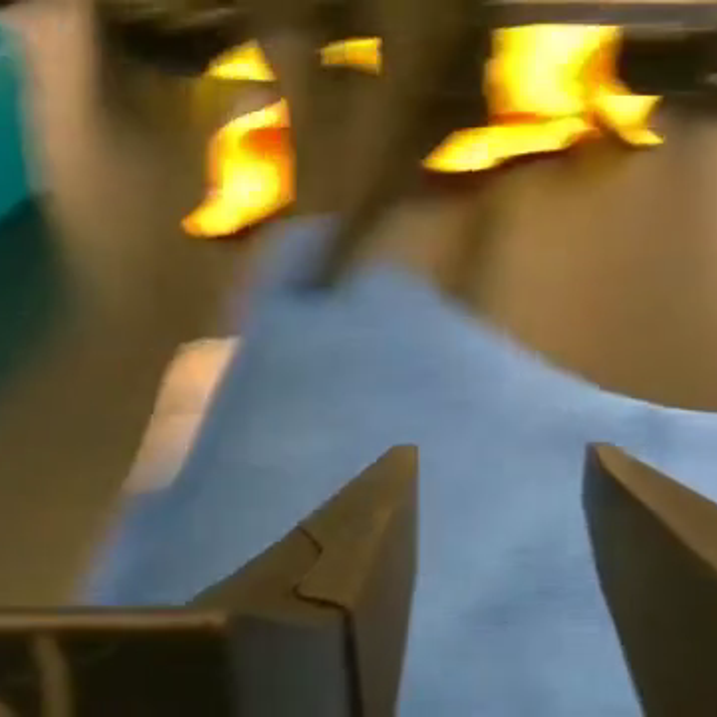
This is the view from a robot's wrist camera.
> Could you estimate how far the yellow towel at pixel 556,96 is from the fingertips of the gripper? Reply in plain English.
The gap from the gripper tips to the yellow towel at pixel 556,96 is around 37.6 cm.
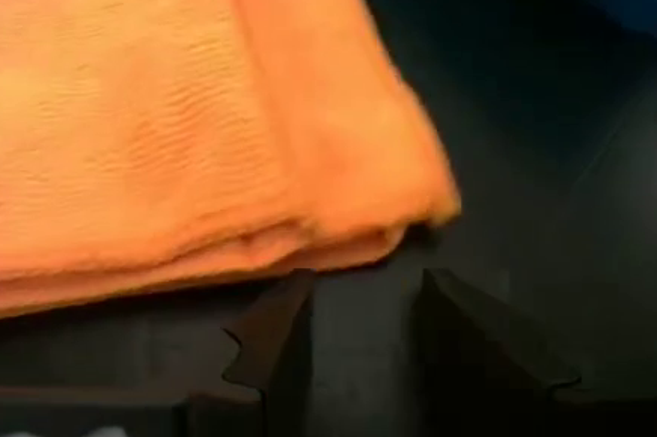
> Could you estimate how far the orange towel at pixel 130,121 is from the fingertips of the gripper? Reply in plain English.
The gap from the gripper tips to the orange towel at pixel 130,121 is around 6.6 cm.
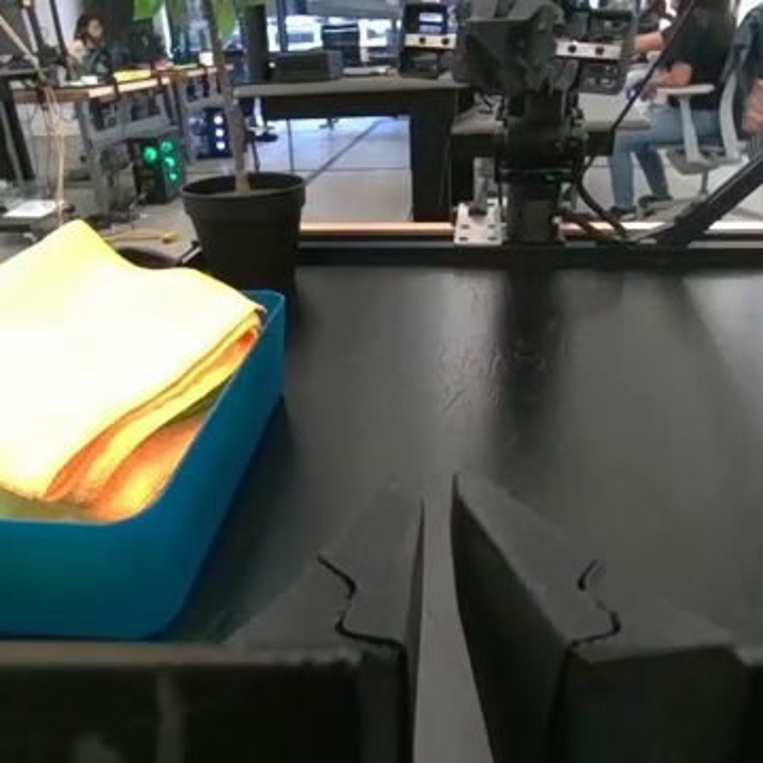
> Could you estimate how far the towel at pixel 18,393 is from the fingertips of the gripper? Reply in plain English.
The gap from the gripper tips to the towel at pixel 18,393 is around 27.4 cm.
